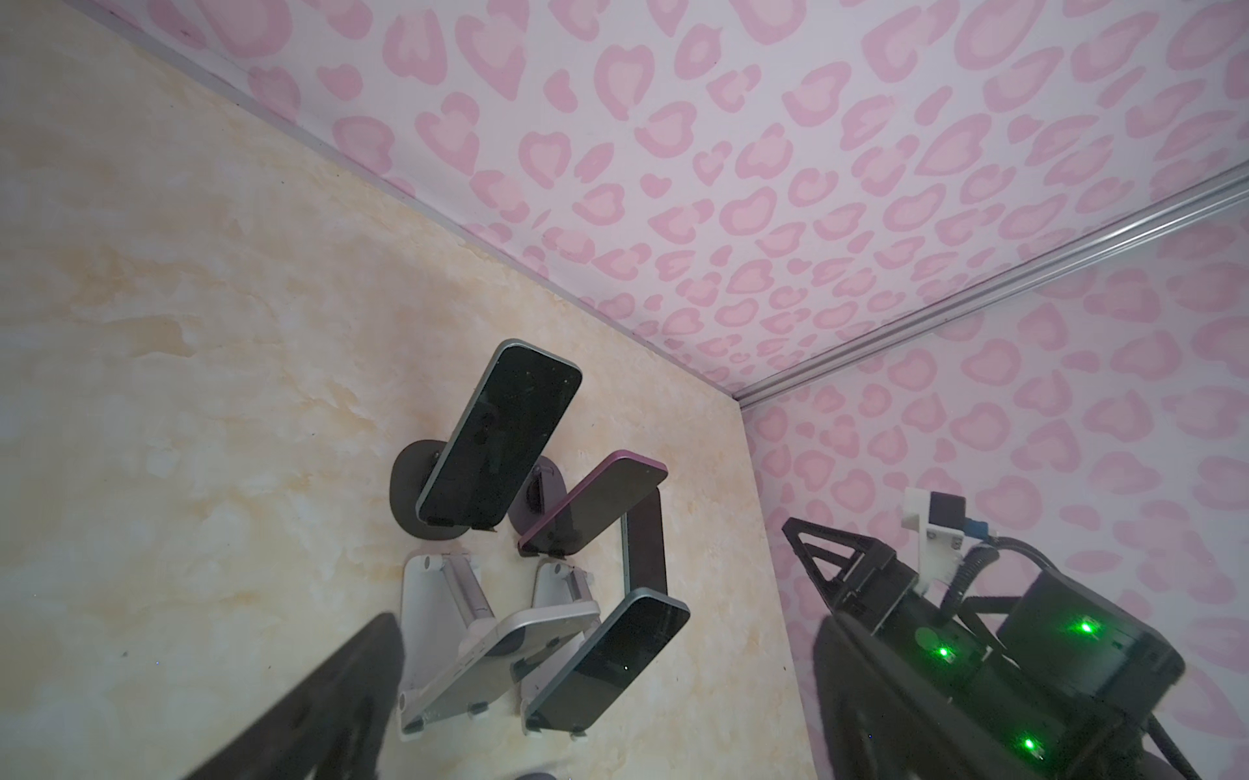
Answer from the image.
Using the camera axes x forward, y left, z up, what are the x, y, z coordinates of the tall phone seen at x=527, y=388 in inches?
(12.1, 2.2, 0.0)
